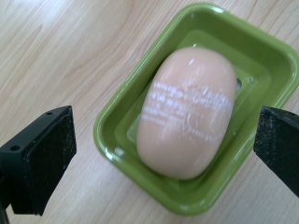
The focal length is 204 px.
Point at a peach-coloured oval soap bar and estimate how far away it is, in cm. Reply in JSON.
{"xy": [186, 112], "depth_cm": 12.7}
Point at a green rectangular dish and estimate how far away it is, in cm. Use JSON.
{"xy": [273, 60], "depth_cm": 13.6}
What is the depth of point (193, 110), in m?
0.126
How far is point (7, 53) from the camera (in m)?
0.199
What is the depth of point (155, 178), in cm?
13.6
